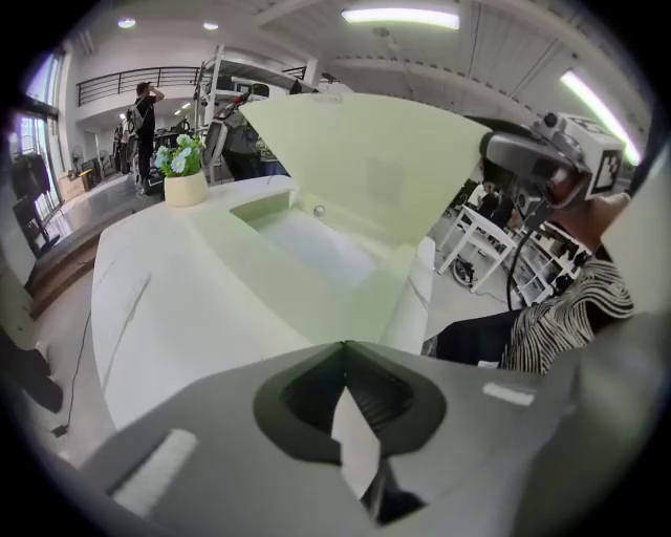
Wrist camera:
more remote of the surface at (202, 279) and the surface at (260, 172)	the surface at (260, 172)
more distant of the surface at (372, 257) / the surface at (328, 330)	the surface at (372, 257)
est. distance the surface at (372, 257) to the surface at (328, 330)	21.3 cm
the surface at (332, 313) camera range	13.3 cm
